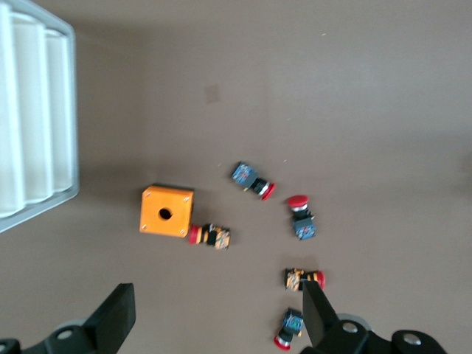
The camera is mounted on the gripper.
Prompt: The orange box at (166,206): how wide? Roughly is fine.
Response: 8 cm

